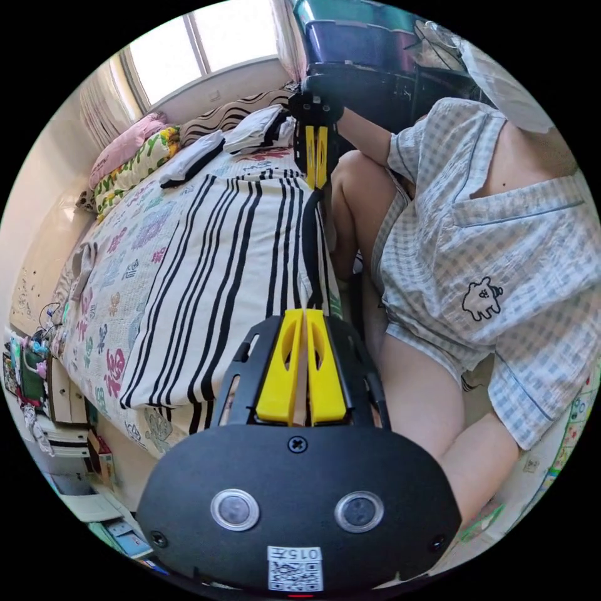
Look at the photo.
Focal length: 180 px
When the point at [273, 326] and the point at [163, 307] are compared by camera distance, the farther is the point at [163, 307].
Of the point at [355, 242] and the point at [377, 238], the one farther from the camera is the point at [355, 242].
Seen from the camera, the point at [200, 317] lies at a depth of 27.5 cm.
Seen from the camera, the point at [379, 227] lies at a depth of 47.7 cm.
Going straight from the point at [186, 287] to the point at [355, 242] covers 56.8 cm.
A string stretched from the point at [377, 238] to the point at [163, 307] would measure 60.5 cm.
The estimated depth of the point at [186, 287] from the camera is 30.7 cm.
